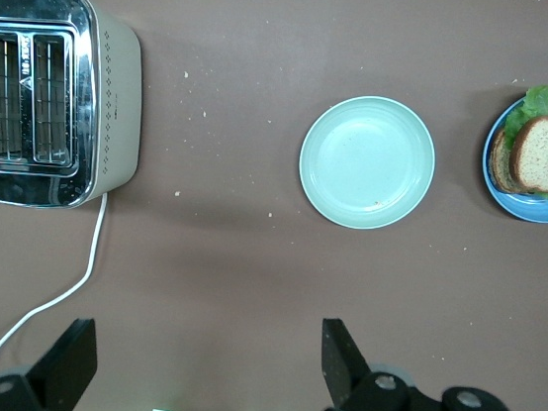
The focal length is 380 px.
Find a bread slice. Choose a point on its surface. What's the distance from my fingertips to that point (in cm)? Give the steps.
Where the fingertips would meet: at (210, 326), depth ≈ 16.4 cm
Bread slice: at (529, 154), depth ≈ 51.8 cm
Ahead = object depth - fingertip depth = 51.8 - 16.4 = 35.4 cm
Right of the fingertips ≈ 41.3 cm
Down from the fingertips ≈ -9.9 cm
Distance = √(ahead² + right² + down²) = √(35.4² + 41.3² + (-9.9)²) = 55.3 cm
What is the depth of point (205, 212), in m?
0.613
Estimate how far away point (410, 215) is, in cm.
59.4
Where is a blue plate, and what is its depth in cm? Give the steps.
Location: (366, 156)
Edge pixels: (300, 162), (434, 162)
Apparent size = 434 - 300 = 134 px
True size ≈ 19.8 cm
Depth = focal length · true size / apparent size = 380 · 19.8 / 134 = 56.1 cm
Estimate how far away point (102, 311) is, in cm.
65.3
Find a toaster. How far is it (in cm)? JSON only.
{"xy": [51, 65], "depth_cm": 43.9}
